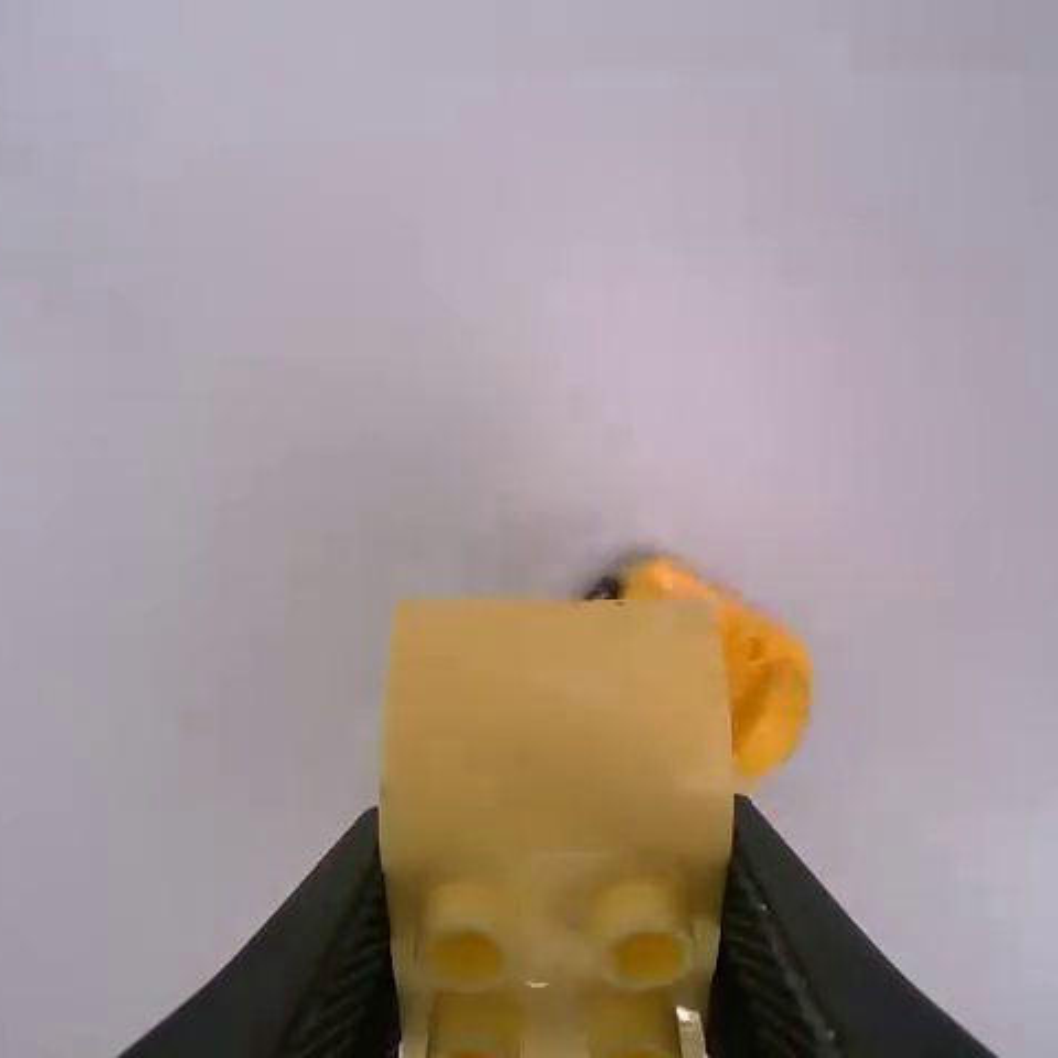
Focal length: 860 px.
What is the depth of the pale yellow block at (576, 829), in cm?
8.2
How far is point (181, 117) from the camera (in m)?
0.213
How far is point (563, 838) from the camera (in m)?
0.078
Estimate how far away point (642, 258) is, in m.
0.225
